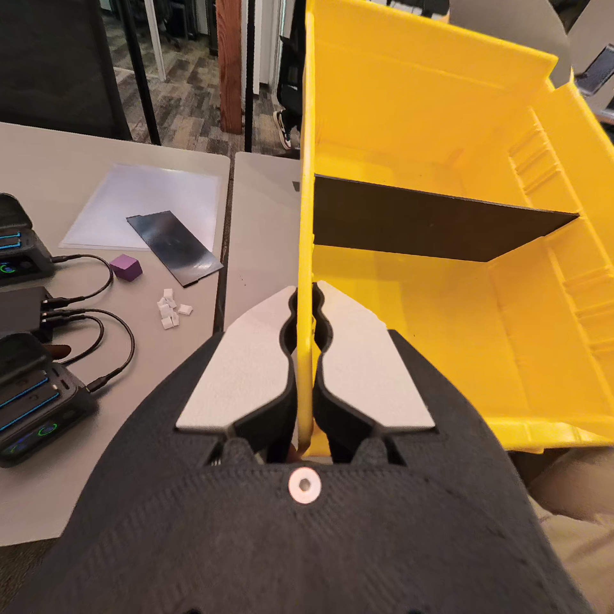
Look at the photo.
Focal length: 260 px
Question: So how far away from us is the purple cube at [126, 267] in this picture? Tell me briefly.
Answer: I'd estimate 35.7 cm.

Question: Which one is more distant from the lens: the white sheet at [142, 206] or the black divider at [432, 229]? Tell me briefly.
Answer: The white sheet, it's more distant.

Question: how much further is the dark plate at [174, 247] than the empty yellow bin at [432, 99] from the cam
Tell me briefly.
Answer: 20.2 cm, approximately.

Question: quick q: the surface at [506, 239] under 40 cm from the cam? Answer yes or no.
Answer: yes

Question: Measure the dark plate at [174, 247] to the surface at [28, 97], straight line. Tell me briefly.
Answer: approx 81.3 cm

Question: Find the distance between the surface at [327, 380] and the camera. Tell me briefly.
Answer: Depth: 7.5 cm.

